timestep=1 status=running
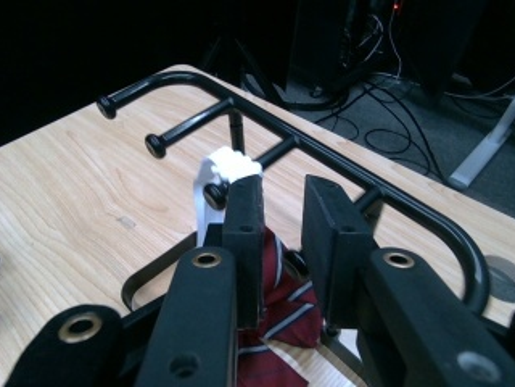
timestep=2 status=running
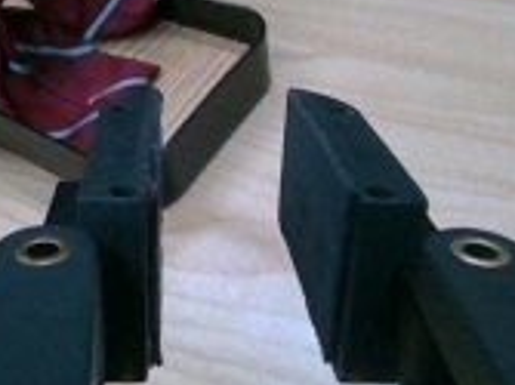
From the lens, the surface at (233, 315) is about 23.1 cm away.
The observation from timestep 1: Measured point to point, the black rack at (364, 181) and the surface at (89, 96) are 109.9 cm apart.
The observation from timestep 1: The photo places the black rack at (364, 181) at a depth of 14.1 cm.
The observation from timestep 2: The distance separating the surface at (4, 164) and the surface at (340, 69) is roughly 15.4 cm.
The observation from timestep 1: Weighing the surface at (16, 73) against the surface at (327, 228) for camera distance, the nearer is the surface at (327, 228).
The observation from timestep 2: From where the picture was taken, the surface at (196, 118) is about 24.9 cm away.
